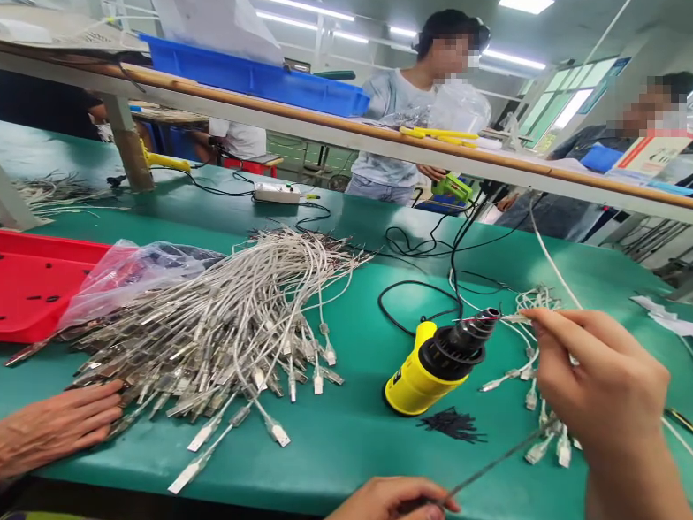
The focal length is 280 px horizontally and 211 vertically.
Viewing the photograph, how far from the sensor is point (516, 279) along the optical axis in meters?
1.362

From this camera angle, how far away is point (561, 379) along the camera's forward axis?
203 millimetres

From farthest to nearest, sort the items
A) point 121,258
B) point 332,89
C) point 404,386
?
point 121,258 → point 332,89 → point 404,386

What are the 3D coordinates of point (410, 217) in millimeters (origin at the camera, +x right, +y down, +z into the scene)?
(342, -300, 1422)

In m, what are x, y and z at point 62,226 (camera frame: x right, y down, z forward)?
(-0.678, -0.108, 0.728)

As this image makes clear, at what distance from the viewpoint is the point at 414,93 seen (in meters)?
0.959

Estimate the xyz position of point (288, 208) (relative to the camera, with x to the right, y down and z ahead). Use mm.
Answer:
(-209, -256, 1041)

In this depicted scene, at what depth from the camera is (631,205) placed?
43.0 centimetres

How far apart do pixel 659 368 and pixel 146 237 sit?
3.137 feet

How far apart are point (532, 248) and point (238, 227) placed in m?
1.375

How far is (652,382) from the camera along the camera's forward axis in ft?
0.558

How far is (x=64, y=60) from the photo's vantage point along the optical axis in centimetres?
39.9

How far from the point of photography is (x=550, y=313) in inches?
8.72

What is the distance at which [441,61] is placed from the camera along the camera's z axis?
880 mm

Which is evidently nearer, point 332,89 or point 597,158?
point 332,89

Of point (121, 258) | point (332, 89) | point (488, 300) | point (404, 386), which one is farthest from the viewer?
point (488, 300)

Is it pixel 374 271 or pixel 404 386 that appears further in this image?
pixel 374 271

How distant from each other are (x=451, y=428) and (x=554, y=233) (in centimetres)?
141.9

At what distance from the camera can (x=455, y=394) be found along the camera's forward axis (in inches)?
19.11

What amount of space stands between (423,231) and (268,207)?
2.468ft

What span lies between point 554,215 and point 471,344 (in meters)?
1.435

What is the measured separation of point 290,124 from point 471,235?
1114 millimetres
